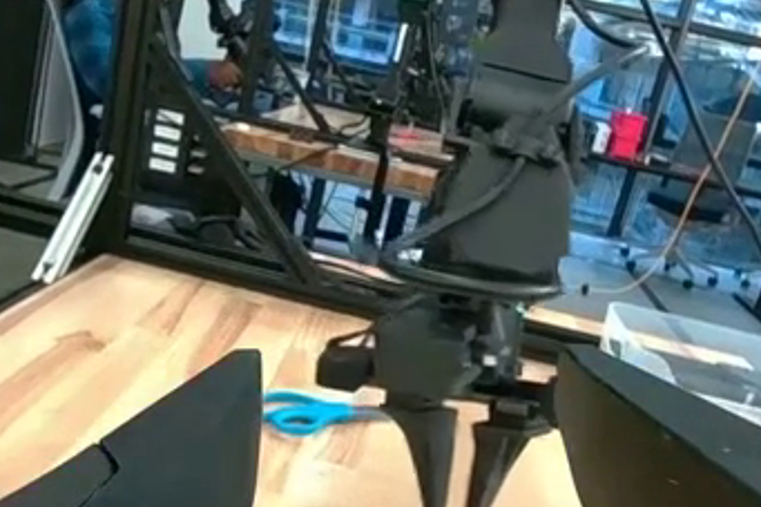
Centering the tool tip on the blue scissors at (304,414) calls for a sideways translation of 0.052m to the left.
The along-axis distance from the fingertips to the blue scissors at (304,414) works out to 0.372m.
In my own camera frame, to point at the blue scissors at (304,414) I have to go down.
